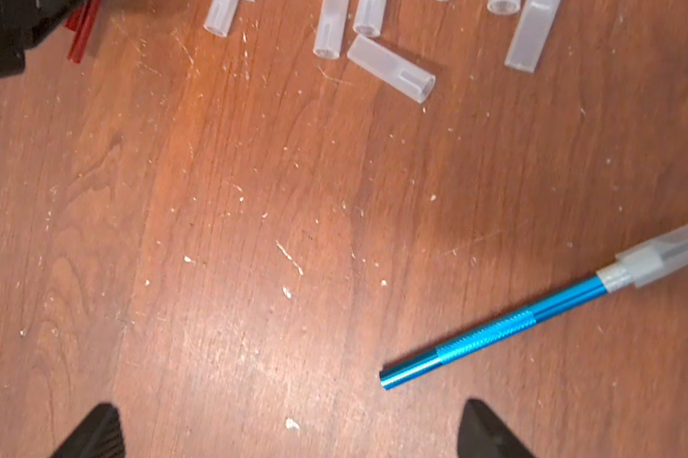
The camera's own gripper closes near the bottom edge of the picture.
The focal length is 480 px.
The translucent protective cap near (658, 257): nearer than 0.08 m to the end effector's fingertips? Answer yes or no.

No

